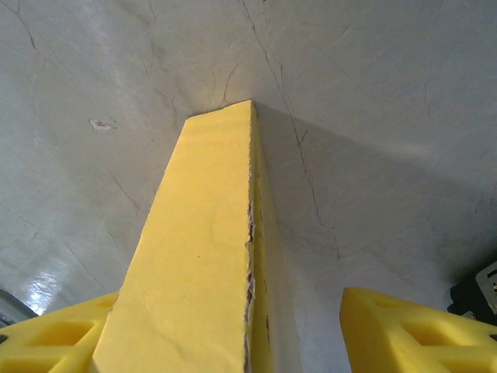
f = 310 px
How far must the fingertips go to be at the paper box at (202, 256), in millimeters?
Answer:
30
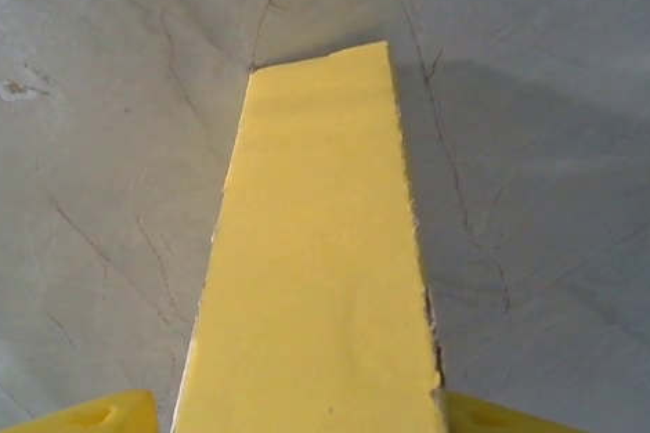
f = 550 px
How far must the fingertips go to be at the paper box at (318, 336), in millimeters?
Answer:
30
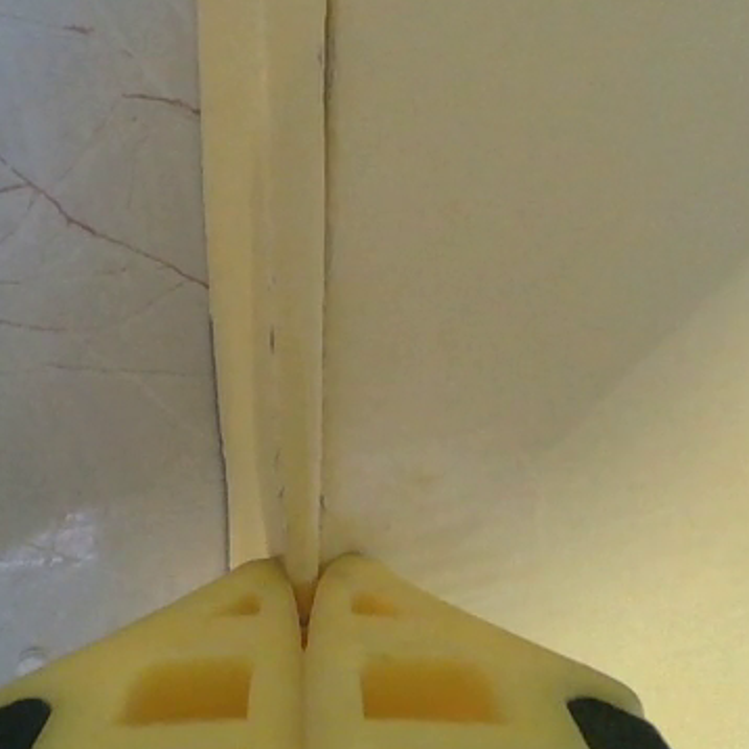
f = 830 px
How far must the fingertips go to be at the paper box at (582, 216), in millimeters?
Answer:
56
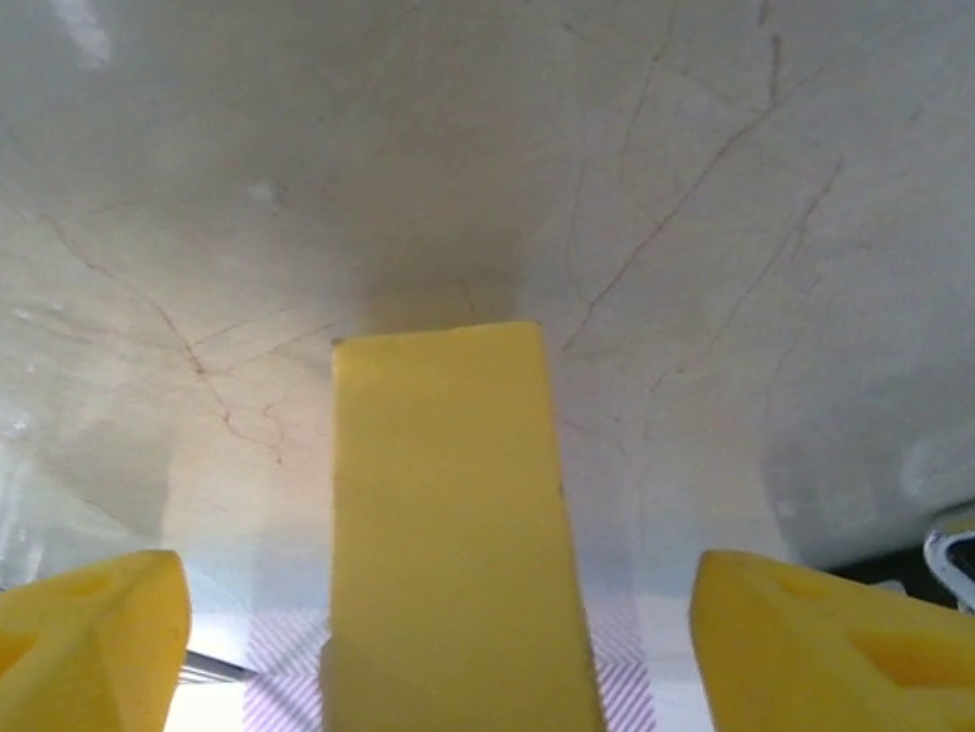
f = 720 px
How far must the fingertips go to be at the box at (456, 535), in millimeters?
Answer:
7
